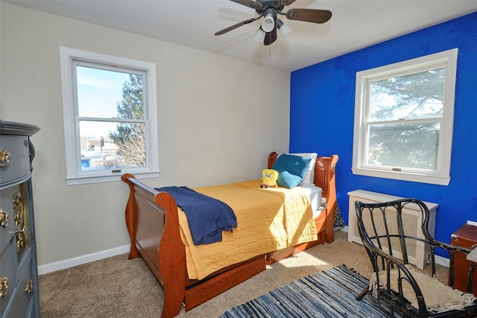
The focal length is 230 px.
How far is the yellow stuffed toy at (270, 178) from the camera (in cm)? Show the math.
Edge pixels: (269, 168), (269, 187)
Physical size ~ 24.6 cm
Size in pixels = 187 - 168 = 19 px
Distance from the camera = focal length * physical size / size in pixels = 230 * 24.6 / 19 = 297.8 cm
